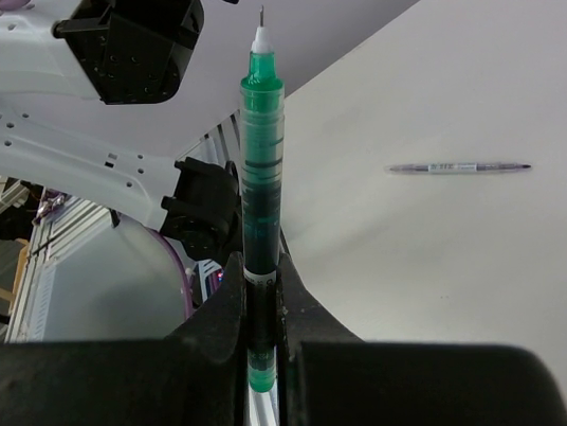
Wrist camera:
What distance separates point 57,263 from the camera (inches)? Leave out the unit. Answer: 32.1
Give the 3D distance separating point 296,312 and point 237,136. Give it in inches. Leave out the unit. Answer: 24.5
What's the spatial distance between point 65,4 and point 181,172 (inches)? Leave out the unit. Answer: 7.5
If I drew a straight line from point 128,229 to point 470,66, how long would it be (inches)? Leave out the unit. Answer: 23.2
In this picture, how far from the camera is point 470,66 (inches)? Leave out the unit. Answer: 19.4
How far is point 181,172 from me, looking through this camera (inches)? Leave out the unit. Answer: 16.5
Which is at a greater distance from the camera, point 296,312 or point 65,4? Answer: point 65,4
